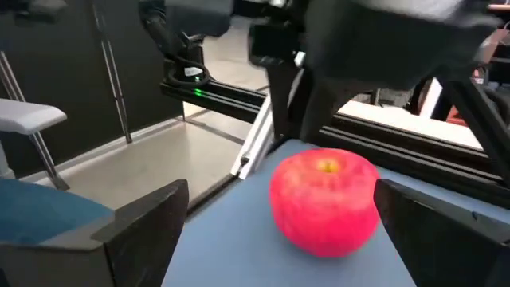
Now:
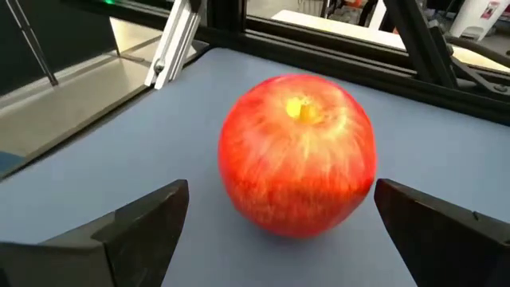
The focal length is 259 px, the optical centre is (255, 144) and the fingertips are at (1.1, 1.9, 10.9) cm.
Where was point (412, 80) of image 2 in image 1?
[495, 186]
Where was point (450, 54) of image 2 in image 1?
out of view
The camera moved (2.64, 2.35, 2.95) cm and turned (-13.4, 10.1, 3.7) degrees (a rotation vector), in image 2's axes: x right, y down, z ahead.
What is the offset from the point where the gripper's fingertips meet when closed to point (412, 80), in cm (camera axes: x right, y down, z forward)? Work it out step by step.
Same point in image 1: (495, 186)
Lens distortion: small
Without the rotation = (495, 186) rotated by (13.4, -10.1, -3.7) degrees = (421, 111)
Parallax in y = 111 - 80 = 31 px
Pixels from centre = 111 - 144 = -33 px
Depth = (focal length * move down - pixels from centre * move ahead) / parallax = (259 * 2.35 - (-33) * 2.95) / 31 = (608.65 - (-97.35)) / 31 = 706 / 31 = 22.8 cm
Right of the camera = (x - centre x) * depth / focal length = (412 - 255) * 22.8 / 259 = 13.8 cm
Down from the camera = (y - centre y) * depth / focal length = (80 - 144) * 22.8 / 259 = -5.6 cm
Offset = (right, down, depth) - fingertips = (13.8, -5.6, 22.8) - (1.1, 1.9, 10.9) = (12.7, -7.5, 11.9) cm
If I closed now, would that point be between the fingertips? no
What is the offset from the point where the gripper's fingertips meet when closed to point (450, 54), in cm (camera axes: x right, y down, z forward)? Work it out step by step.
Same point in image 1: out of view, so can't triangulate
Depth: about 21.0 cm
Right of the camera: about 16.0 cm
Down from the camera: about -7.4 cm
Offset = (right, down, depth) - fingertips = (16.0, -7.4, 21.0) - (1.1, 1.9, 10.9) = (14.9, -9.3, 10.1) cm
If I closed now, would that point be between the fingertips? no
